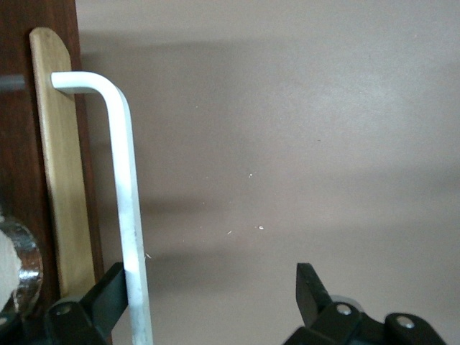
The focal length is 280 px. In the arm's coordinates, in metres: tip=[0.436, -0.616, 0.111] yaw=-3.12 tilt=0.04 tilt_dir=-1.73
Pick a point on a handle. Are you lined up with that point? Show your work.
Handle: at (67, 82)
Where the gripper would land: (221, 231)
Offset right in the image ≈ -0.068 m
Offset up in the image ≈ 0.109 m
Image right, in the arm's axes = (cos(yaw), sin(yaw)) = (cos(-3.12), sin(-3.12)) = (-1.000, -0.022)
Image up, in the arm's axes = (-sin(yaw), cos(yaw)) = (0.022, -1.000)
Move = offset right × image right + offset up × image up = -0.068 × (-1.000, -0.022) + 0.109 × (0.022, -1.000) = (0.070, -0.108) m
Target = tip + move = (0.436, -0.616) + (0.070, -0.108) = (0.506, -0.724) m
Distance to move = √(0.070² + (-0.108)²) = 0.129 m
Lined up (within 0.02 m)? 0.129 ≥ 0.02, so no
